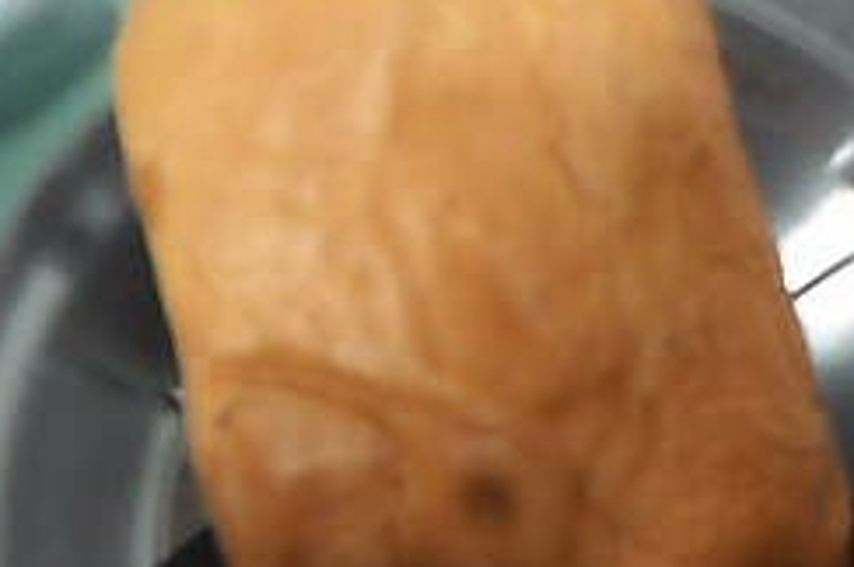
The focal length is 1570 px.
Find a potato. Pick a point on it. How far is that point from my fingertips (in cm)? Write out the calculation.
Where the fingertips would meet: pixel (561, 562), depth: about 12.3 cm
Potato: pixel (484, 362), depth: about 10.8 cm
Ahead = object depth - fingertip depth = 10.8 - 12.3 = -1.5 cm
Right of the fingertips: about -0.5 cm
Down from the fingertips: about -1.7 cm
Straight-line distance = sqrt(ahead^2 + right^2 + down^2) = sqrt((-1.5)^2 + (-0.5)^2 + (-1.7)^2) = 2.3 cm
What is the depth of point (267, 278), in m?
0.11
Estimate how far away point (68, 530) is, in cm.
22.7
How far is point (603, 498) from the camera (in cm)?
10.9
